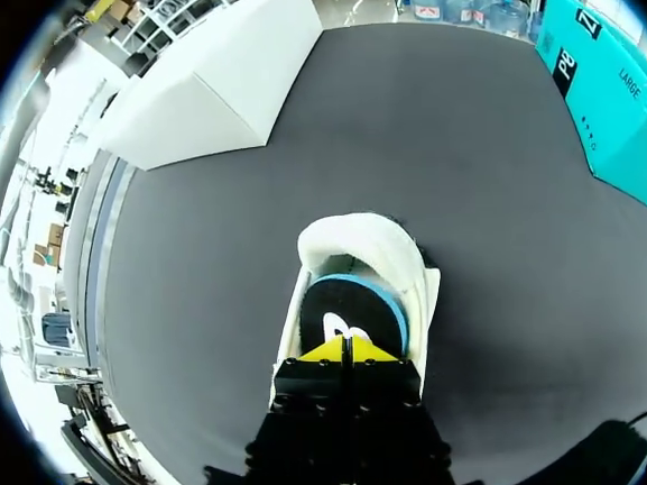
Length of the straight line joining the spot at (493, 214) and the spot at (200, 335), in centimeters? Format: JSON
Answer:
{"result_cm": 34.1}
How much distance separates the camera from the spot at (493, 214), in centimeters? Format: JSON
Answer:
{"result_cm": 16.5}
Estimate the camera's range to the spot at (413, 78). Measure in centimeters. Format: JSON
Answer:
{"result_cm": 22.6}
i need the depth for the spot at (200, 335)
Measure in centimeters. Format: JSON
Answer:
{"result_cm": 24.7}
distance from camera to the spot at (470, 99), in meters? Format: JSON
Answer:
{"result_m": 0.194}
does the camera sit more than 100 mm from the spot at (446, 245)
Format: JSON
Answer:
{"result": true}
